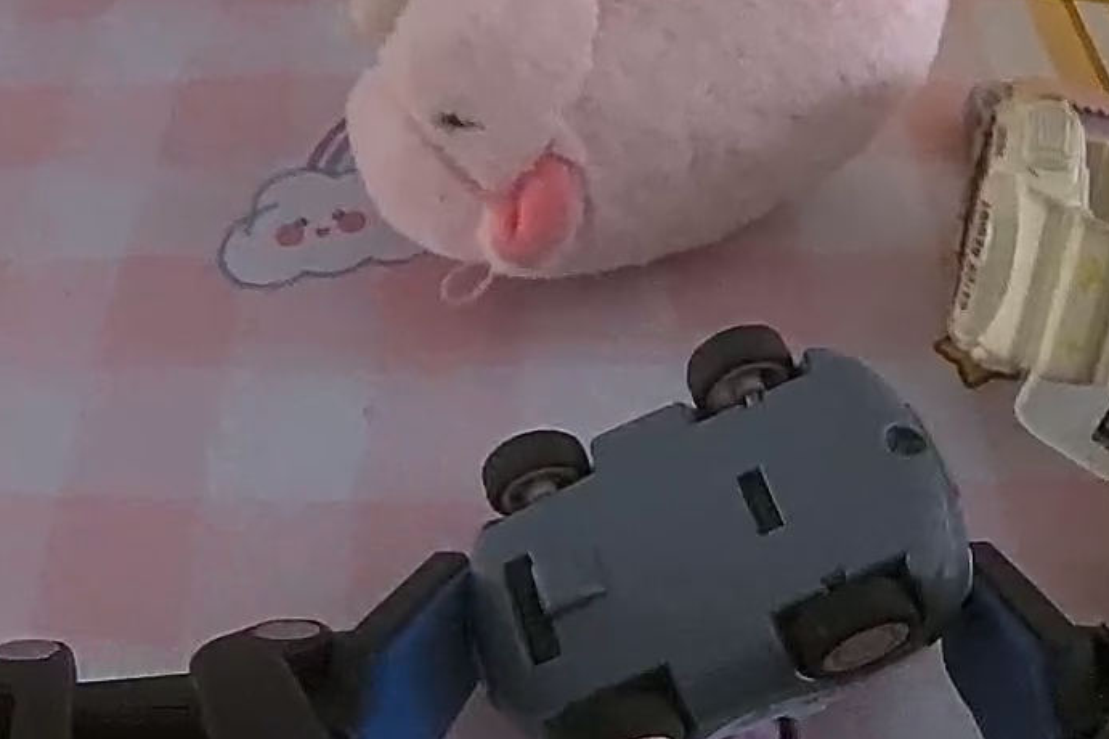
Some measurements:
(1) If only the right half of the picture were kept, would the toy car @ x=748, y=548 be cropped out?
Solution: no
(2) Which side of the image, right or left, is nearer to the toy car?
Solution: right
